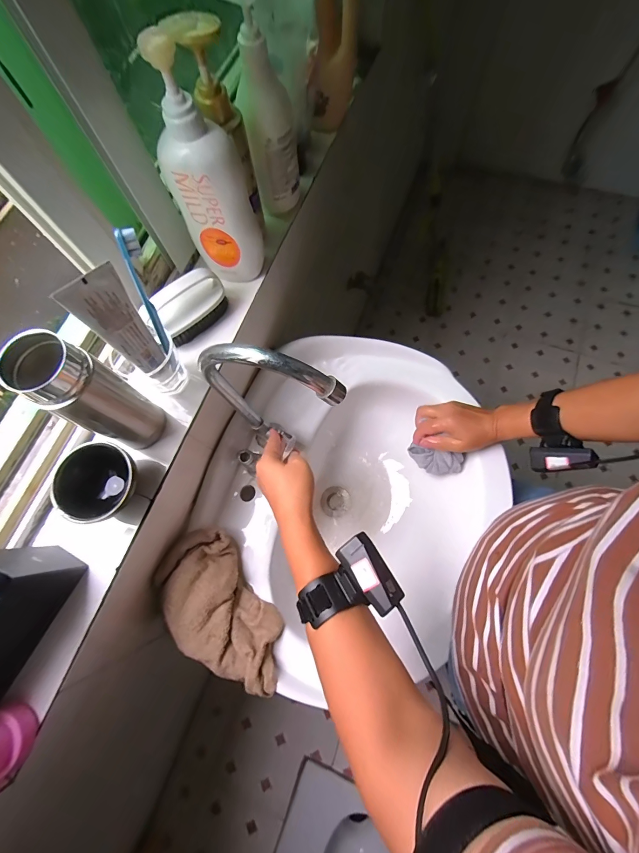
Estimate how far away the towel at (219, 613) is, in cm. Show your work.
Endpoints: (177, 540), (273, 694)
Real span: about 25.0 cm
Span in pixels = sqrt((273 - 177)^2 + (694 - 540)^2) = 181 px
Focal length: about 350 px
Distance from the camera = focal length * real span / span in pixels = 350 * 25.0 / 181 = 48.3 cm
